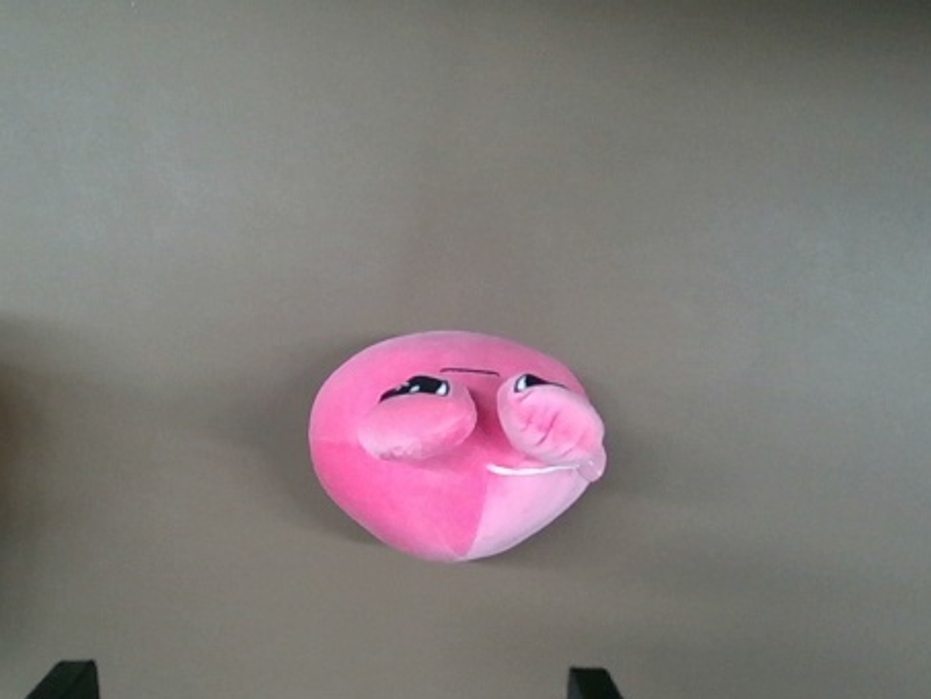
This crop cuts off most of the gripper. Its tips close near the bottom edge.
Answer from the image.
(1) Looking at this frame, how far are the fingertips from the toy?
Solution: 24.3 cm
